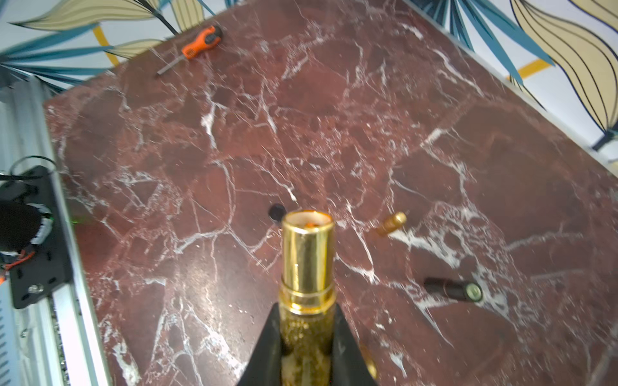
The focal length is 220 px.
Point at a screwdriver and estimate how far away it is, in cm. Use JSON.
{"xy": [209, 38], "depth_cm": 41.7}
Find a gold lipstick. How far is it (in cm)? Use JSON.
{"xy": [307, 295], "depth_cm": 6.6}
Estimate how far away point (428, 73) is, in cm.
38.6
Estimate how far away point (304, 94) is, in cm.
38.7
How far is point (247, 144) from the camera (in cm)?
36.1
